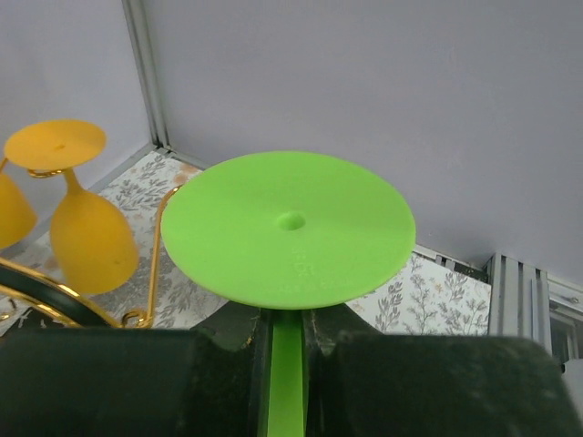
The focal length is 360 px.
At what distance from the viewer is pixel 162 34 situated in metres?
0.636

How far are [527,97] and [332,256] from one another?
504mm

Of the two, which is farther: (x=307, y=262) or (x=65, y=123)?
(x=65, y=123)

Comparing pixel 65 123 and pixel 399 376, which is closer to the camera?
pixel 399 376

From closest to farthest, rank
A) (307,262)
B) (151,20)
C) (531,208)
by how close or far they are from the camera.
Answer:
1. (307,262)
2. (531,208)
3. (151,20)

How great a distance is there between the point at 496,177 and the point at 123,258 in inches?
21.31

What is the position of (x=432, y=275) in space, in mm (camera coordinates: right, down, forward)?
(235, 88, 601)

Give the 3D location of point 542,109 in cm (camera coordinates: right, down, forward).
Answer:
(32.9, -15.0, 46.2)

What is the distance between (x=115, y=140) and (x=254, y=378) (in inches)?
29.53

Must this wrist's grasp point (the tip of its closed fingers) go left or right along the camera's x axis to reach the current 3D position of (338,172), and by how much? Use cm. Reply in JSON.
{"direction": "right", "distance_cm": 1.9}

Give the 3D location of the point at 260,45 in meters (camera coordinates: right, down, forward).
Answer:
(-0.053, -0.290, 0.573)

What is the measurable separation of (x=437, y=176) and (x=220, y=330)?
58.5 centimetres

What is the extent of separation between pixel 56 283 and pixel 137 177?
51.8 cm

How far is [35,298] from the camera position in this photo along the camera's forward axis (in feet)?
0.692

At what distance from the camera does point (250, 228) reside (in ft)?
0.324

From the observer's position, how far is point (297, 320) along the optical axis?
0.099m

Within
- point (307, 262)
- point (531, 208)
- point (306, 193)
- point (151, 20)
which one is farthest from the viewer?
point (151, 20)

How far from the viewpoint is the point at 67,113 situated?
581mm

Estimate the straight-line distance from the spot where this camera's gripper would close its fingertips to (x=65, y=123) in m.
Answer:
0.290

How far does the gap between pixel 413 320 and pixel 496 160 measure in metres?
0.275

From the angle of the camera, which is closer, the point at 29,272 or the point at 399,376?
the point at 399,376

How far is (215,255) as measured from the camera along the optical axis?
9.1cm

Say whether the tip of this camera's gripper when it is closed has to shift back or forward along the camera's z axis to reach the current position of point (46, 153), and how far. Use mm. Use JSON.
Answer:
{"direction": "forward", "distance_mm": 142}

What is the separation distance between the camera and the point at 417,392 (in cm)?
3.1

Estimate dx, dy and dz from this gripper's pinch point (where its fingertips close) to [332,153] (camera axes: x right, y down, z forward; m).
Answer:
(0.075, -0.147, 0.501)

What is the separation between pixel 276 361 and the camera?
0.099 m

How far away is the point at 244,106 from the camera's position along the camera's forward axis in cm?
66.7
